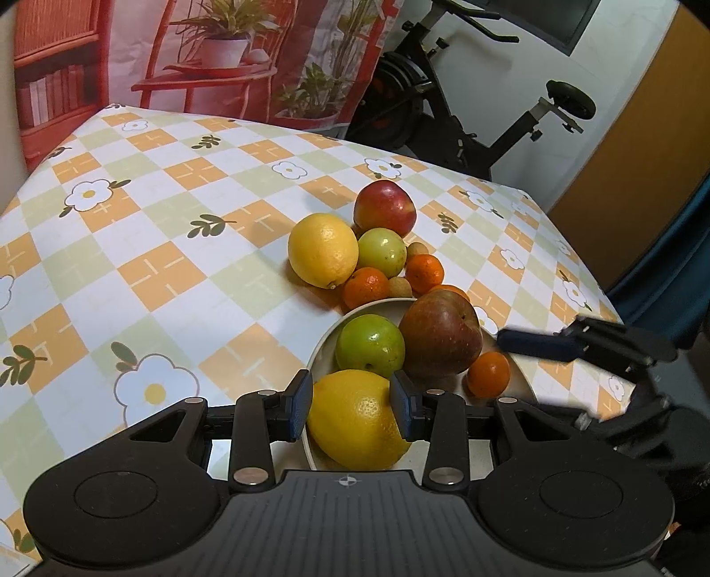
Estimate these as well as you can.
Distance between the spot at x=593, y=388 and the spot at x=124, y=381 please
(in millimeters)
approx. 469 mm

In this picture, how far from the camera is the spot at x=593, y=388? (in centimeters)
approx. 31.5 cm

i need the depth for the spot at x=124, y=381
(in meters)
approx. 0.171 m

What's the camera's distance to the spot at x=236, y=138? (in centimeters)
approx. 39.2 cm

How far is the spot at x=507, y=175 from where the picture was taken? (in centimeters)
approx. 134.2 cm

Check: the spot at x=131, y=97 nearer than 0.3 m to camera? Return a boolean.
false

